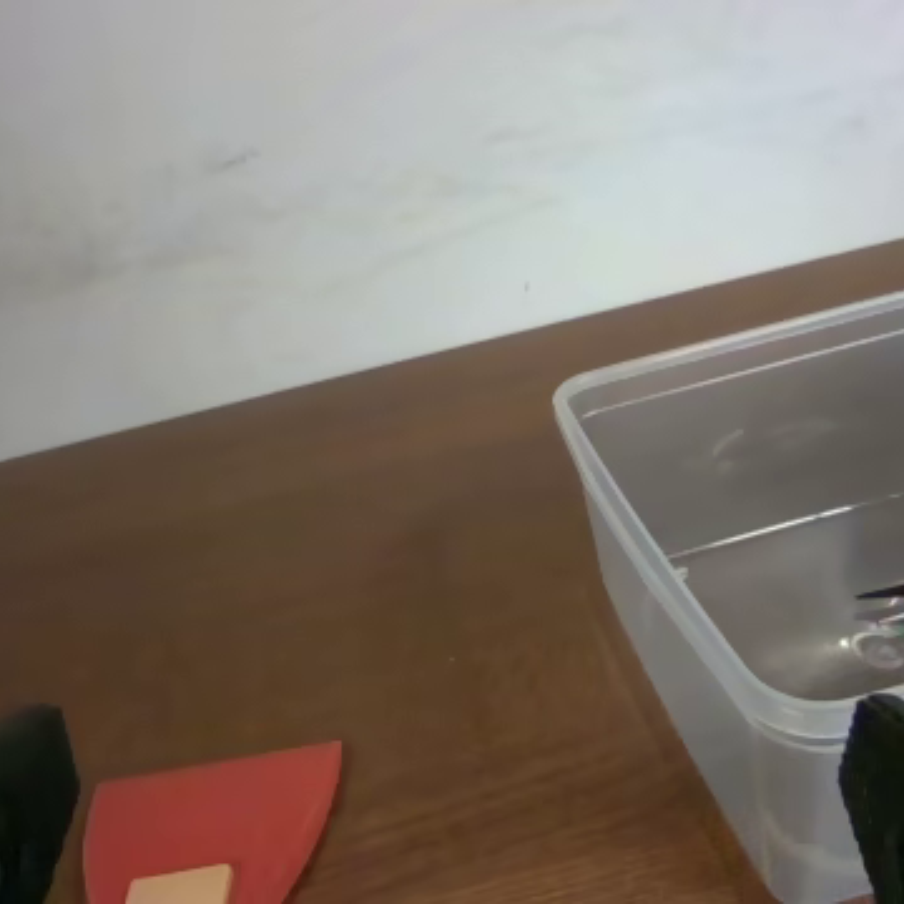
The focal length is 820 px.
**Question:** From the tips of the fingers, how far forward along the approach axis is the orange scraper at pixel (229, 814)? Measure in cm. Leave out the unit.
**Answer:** 13.3

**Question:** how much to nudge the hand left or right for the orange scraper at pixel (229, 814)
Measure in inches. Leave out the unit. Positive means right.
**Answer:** -3.3

